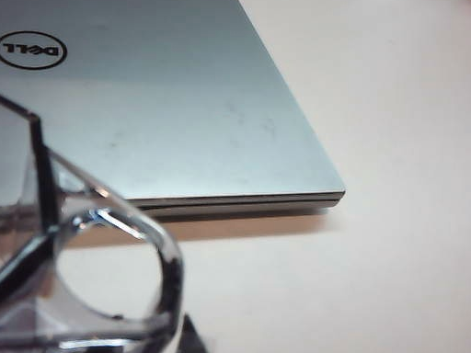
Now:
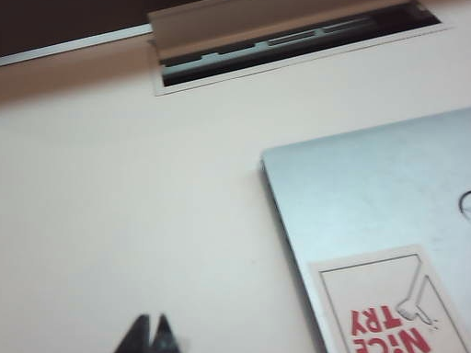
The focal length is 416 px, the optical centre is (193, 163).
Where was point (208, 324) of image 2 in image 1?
out of view
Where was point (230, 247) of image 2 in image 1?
out of view
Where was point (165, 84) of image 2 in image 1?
out of view
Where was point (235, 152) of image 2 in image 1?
out of view
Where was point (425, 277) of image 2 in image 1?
out of view
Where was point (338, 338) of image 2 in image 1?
out of view
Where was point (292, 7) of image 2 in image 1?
out of view
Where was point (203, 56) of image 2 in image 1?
out of view
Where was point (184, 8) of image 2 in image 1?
out of view
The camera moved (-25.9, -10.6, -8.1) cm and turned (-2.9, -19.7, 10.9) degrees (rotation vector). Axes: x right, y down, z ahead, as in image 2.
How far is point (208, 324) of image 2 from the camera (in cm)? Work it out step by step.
Match in image 1: out of view, so can't triangulate
Depth ≈ 34.0 cm
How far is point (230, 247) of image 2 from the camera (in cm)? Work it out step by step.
Match in image 1: out of view, so can't triangulate
Depth ≈ 38.2 cm
